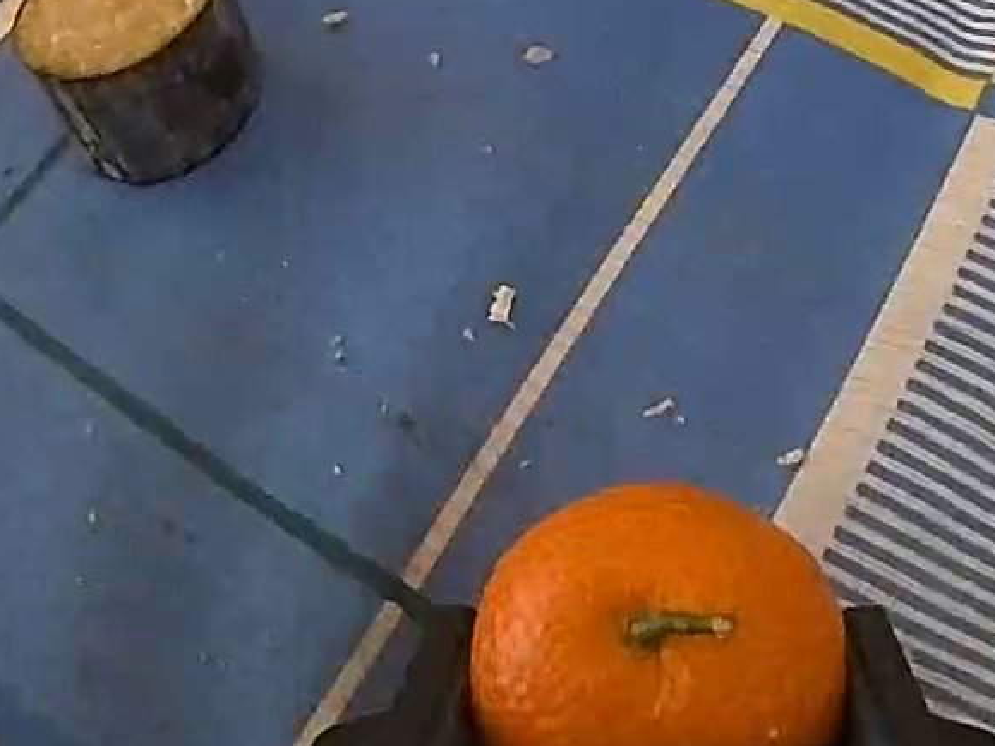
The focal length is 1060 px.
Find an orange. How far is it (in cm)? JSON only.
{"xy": [654, 654], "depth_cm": 9.5}
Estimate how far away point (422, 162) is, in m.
0.151
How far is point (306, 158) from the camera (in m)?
0.151
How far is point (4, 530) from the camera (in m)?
0.126
